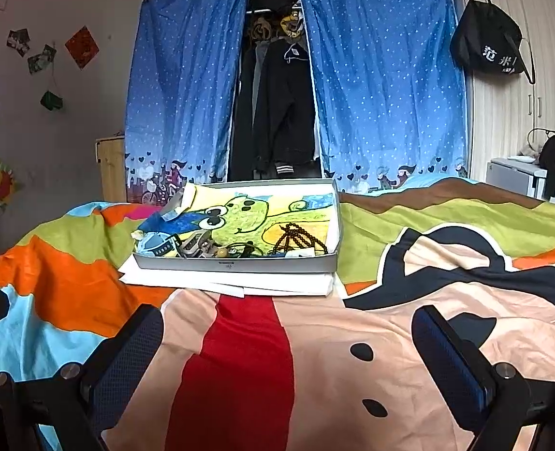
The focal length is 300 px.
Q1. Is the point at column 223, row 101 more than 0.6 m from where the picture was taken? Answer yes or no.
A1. Yes

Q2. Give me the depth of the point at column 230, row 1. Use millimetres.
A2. The depth is 1071 mm.

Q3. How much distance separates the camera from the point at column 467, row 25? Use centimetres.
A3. It's roughly 84.2 cm from the lens.

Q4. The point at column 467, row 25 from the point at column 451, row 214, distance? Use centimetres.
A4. 98.3 cm

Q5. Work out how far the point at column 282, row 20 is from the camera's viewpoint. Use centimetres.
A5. Maybe 113.1 cm.

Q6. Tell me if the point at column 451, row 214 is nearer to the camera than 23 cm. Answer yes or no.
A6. No

